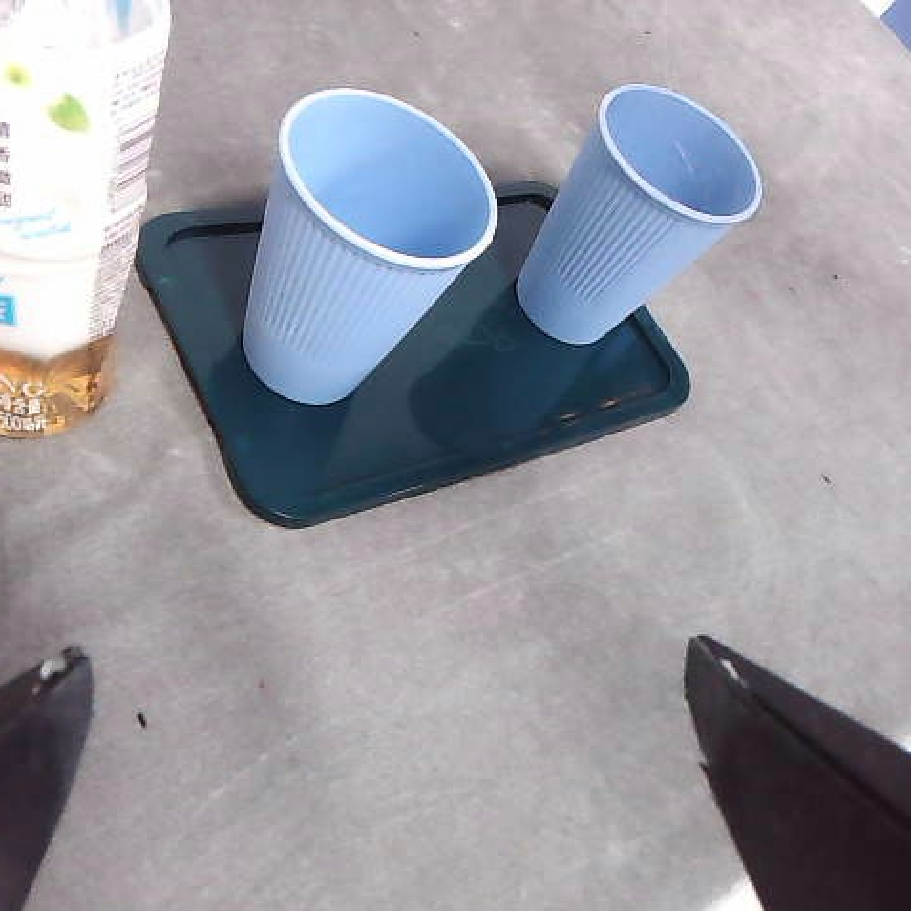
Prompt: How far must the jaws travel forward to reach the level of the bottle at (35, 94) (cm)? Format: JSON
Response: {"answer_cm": 11.4}

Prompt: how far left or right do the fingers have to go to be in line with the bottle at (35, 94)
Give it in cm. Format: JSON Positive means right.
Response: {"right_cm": -8.3}

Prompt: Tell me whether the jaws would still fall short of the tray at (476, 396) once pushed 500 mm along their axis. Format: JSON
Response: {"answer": false}

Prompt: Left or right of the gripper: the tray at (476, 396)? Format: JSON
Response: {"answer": "right"}

